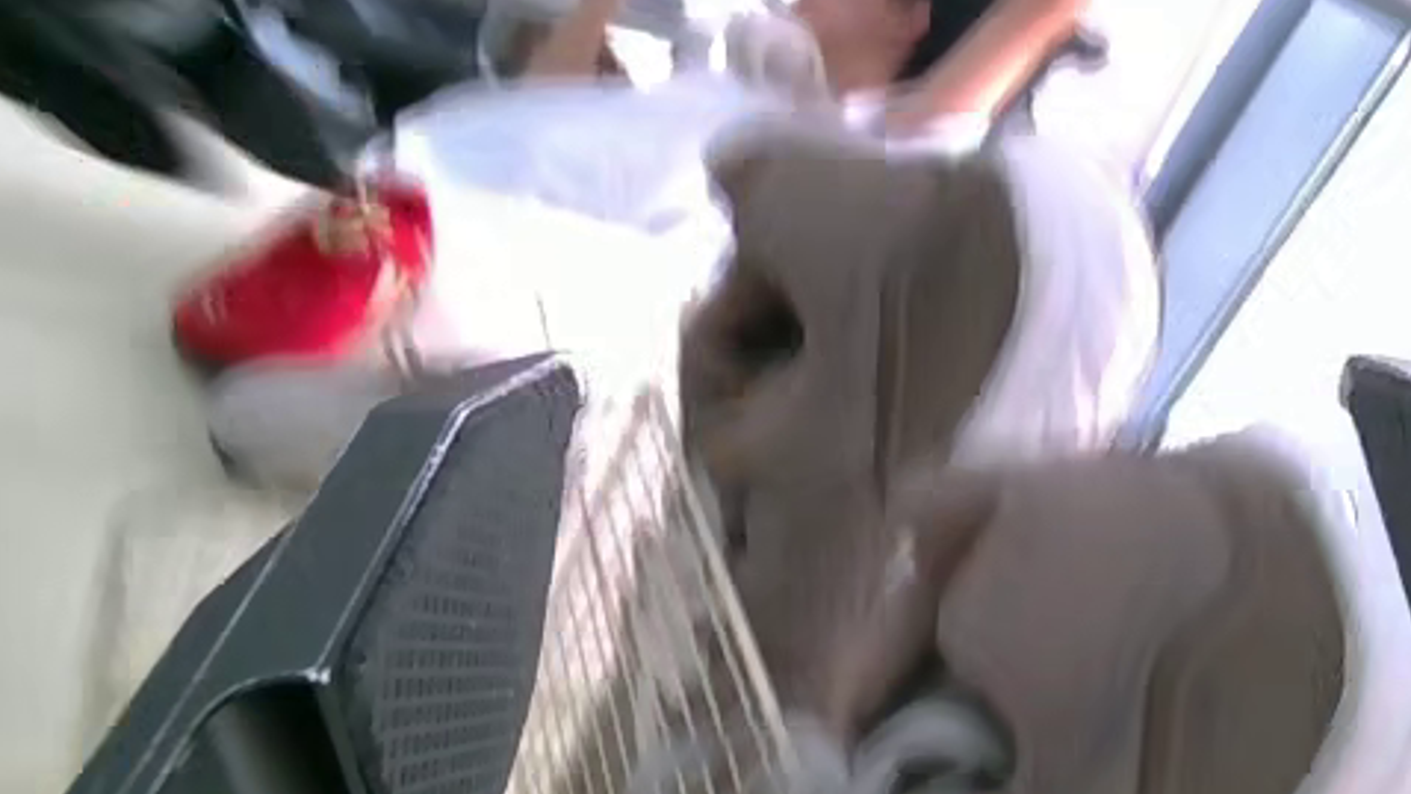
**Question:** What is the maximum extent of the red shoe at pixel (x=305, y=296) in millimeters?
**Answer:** 134 mm

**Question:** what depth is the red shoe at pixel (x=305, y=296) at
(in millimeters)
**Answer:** 560 mm

